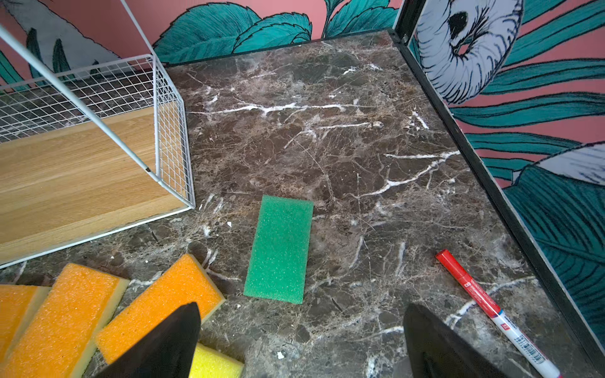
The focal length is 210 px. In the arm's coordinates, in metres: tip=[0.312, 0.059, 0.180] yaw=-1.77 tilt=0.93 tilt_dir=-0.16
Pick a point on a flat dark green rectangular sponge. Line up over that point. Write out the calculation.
Flat dark green rectangular sponge: pixel (279, 249)
Where the gripper would land: (304, 311)
Error right in the picture ≈ -0.028 m
Error up in the picture ≈ 0.063 m
Picture right, in the arm's axes = (cos(yaw), sin(yaw)) = (cos(-1.77), sin(-1.77)) = (-0.198, -0.980)
Picture up, in the arm's axes = (-sin(yaw), cos(yaw)) = (0.980, -0.198)
Move = error right × picture right + error up × picture up = -0.028 × (-0.198, -0.980) + 0.063 × (0.980, -0.198) = (0.067, 0.015) m
Target = tip + move = (0.312, 0.059) + (0.067, 0.015) = (0.379, 0.074) m
Distance to move = √(0.067² + 0.015²) = 0.069 m
Lined up before the move (within 0.02 m)? 0.069 ≥ 0.02, so no
